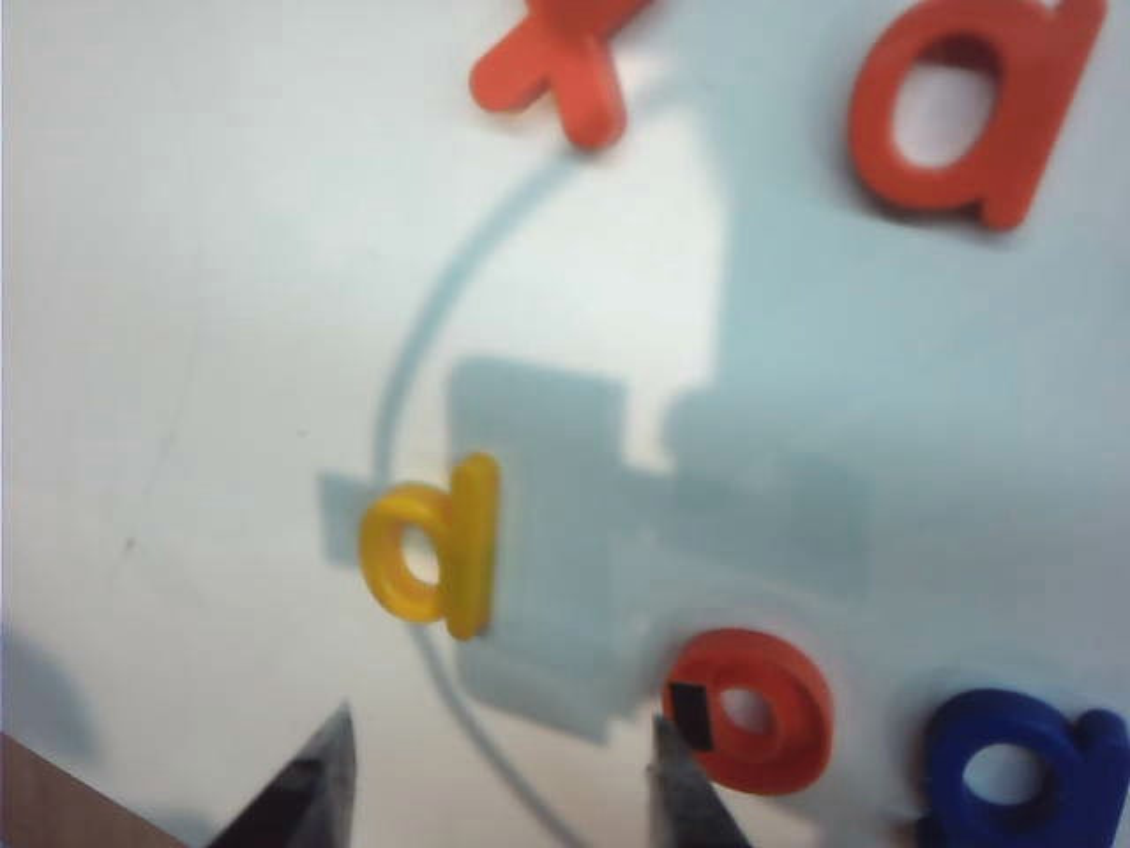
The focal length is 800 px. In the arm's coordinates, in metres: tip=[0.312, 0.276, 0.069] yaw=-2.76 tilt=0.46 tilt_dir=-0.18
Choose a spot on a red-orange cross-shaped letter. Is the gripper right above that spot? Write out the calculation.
Red-orange cross-shaped letter: pixel (555, 52)
Spot straight below the gripper: (605, 600)
Offset right in the picture ~ -0.005 m
Offset up in the picture ~ 0.076 m
Picture right, in the arm's axes = (cos(yaw), sin(yaw)) = (cos(-2.76), sin(-2.76)) = (-0.928, -0.372)
Picture up, in the arm's axes = (-sin(yaw), cos(yaw)) = (0.372, -0.928)
Move = offset right * picture right + offset up * picture up = -0.005 * (-0.928, -0.372) + 0.076 * (0.372, -0.928) = (0.033, -0.069) m
Target = tip + move = (0.312, 0.276) + (0.033, -0.069) = (0.345, 0.207) m
Distance to move = sqrt(0.033**2 + (-0.069)**2) = 0.076 m
Lined up (within 0.02 m)? 0.076 >= 0.02, so no
